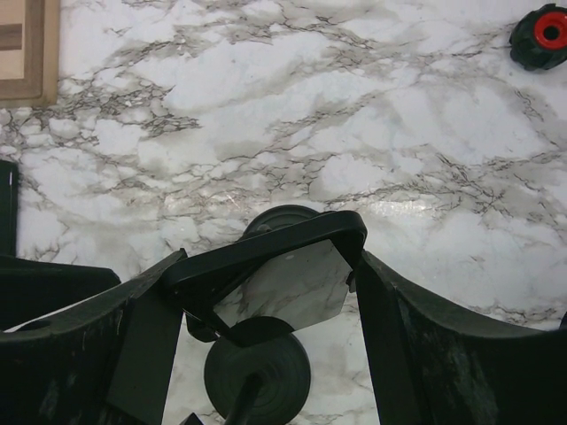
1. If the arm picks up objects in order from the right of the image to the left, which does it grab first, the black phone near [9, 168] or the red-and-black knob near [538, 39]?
the red-and-black knob
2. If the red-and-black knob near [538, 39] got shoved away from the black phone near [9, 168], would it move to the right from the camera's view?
yes
